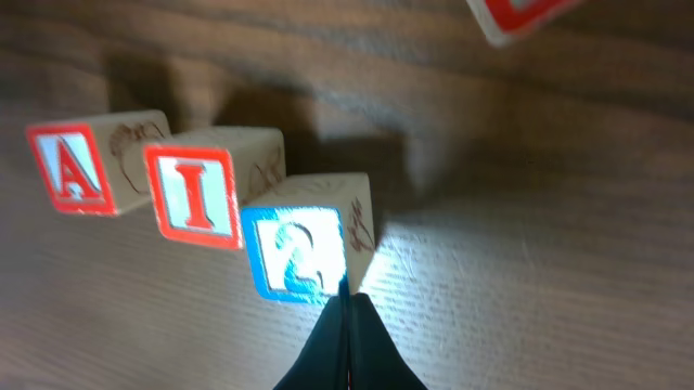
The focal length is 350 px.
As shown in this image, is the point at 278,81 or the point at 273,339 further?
the point at 273,339

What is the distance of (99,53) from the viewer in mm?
131

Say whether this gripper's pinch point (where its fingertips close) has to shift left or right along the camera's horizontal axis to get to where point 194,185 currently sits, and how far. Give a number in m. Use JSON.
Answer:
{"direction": "left", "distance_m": 0.041}

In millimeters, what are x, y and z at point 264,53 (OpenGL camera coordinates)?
(-25, 44, -111)

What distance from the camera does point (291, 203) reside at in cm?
9.4

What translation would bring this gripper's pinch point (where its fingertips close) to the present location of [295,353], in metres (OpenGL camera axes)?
(-0.021, -0.034, -0.056)

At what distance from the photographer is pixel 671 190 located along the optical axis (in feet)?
0.294

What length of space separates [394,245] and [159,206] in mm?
75

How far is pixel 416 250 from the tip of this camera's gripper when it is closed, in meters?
0.037

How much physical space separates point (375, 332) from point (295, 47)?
8.4 centimetres

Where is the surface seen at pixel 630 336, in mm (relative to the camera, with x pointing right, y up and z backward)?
(86, -43, -105)

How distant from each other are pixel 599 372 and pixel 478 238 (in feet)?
0.192

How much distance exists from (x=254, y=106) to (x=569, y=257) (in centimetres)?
10.9

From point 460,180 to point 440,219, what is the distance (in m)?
0.014

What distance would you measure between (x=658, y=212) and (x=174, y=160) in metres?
0.131

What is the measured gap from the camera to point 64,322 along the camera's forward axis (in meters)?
0.201

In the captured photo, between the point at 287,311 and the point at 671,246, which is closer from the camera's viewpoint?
the point at 671,246

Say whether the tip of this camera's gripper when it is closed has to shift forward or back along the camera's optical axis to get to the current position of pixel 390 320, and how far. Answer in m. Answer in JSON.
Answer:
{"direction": "forward", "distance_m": 0.035}

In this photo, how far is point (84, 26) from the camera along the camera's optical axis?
0.129 metres

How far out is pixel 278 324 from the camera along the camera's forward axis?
148 mm

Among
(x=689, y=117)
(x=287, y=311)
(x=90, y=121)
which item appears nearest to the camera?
(x=689, y=117)

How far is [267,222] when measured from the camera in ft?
0.305

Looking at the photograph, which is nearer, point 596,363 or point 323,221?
point 323,221

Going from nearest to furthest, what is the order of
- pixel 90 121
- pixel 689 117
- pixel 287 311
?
pixel 689 117 → pixel 90 121 → pixel 287 311

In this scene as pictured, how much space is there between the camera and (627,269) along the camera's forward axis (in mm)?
99

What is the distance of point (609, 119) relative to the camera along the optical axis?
0.291ft

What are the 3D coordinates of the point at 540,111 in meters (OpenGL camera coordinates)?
(0.052, 0.022, -0.093)
